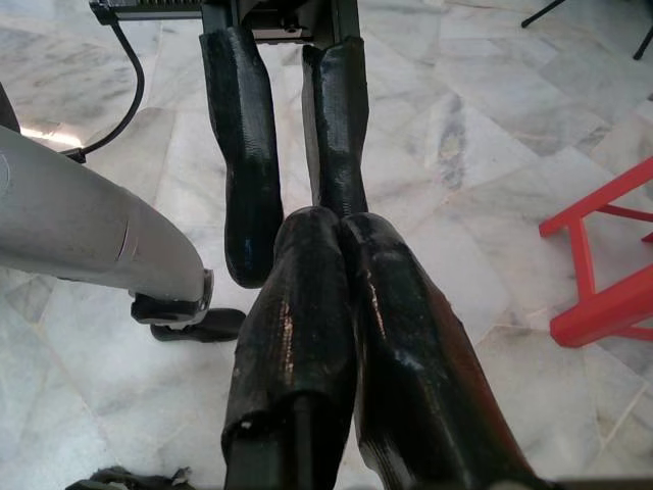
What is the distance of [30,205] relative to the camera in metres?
0.278

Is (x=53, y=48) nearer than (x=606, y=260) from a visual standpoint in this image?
No

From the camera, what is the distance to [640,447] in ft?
2.759

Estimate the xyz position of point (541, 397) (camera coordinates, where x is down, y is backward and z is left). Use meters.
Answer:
(0.345, -0.866, -0.468)

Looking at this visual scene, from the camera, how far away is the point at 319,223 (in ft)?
0.277

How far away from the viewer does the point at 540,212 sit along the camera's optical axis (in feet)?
3.548

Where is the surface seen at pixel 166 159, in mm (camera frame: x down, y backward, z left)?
(-203, -1065, 413)

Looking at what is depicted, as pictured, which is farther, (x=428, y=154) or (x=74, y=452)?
(x=428, y=154)

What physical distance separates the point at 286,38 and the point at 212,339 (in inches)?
32.55

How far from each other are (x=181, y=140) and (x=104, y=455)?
0.757 metres

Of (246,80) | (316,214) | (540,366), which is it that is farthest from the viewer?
(540,366)

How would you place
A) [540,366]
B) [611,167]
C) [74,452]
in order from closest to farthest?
[74,452] → [540,366] → [611,167]

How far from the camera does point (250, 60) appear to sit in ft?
0.367

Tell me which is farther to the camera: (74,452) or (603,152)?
(603,152)

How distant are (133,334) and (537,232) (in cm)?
101.1

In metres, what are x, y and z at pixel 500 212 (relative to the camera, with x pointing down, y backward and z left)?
(-0.065, -1.069, -0.465)

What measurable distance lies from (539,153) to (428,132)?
335 mm

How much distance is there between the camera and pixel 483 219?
3.456ft

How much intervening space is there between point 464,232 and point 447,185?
146mm

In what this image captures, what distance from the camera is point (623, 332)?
848mm

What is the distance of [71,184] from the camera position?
0.307 metres

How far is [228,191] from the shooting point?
0.375 ft

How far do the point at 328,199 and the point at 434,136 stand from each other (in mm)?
1146
